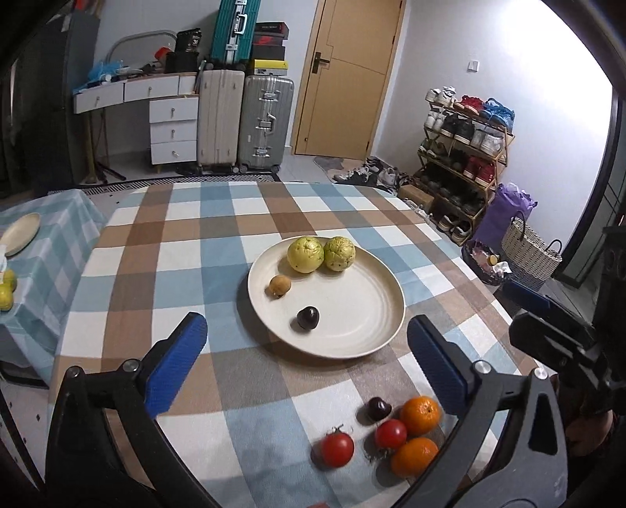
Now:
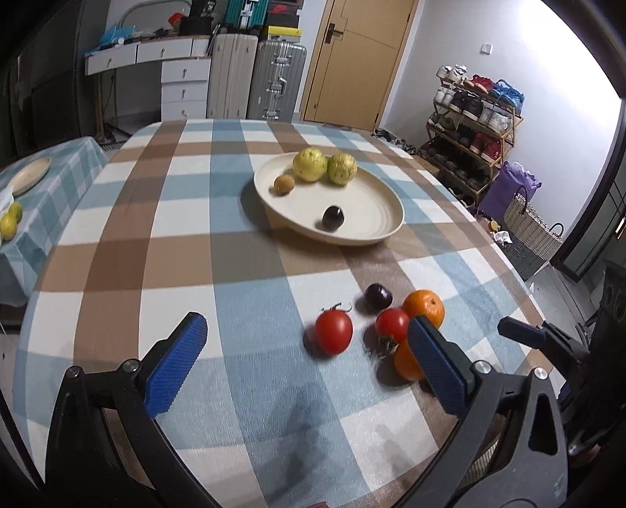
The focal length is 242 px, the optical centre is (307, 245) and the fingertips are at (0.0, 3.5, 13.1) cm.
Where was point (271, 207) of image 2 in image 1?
[269, 326]
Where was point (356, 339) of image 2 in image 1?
[357, 449]
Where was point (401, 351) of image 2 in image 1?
[398, 455]
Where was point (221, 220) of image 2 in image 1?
[220, 333]
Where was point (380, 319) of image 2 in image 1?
[380, 430]
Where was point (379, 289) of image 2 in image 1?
[378, 403]
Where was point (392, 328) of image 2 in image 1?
[390, 440]
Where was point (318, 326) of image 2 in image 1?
[323, 446]
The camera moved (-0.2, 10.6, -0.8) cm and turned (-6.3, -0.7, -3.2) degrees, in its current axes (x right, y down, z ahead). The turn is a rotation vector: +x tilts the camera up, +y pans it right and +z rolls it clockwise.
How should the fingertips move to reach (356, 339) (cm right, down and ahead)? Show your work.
Match in image 1: (357, 449)
Lens distortion: too large to triangulate
Depth by eye ≈ 21.2 cm
Right of the camera ≈ 4.6 cm
Down from the camera ≈ 8.8 cm
From the fingertips = (right, down, depth) - fingertips = (4.6, 8.8, 21.2) - (0.0, 3.5, 13.1) = (4.6, 5.3, 8.1) cm
If I closed now, would that point be between the fingertips? no
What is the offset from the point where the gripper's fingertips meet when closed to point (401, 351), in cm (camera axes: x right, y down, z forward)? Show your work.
Match in image 1: (398, 455)
Lens distortion: too large to triangulate
Depth by eye ≈ 18.5 cm
Right of the camera ≈ 8.2 cm
Down from the camera ≈ 9.2 cm
From the fingertips = (right, down, depth) - fingertips = (8.2, 9.2, 18.5) - (0.0, 3.5, 13.1) = (8.2, 5.7, 5.4) cm
If I closed now, would that point be between the fingertips? no
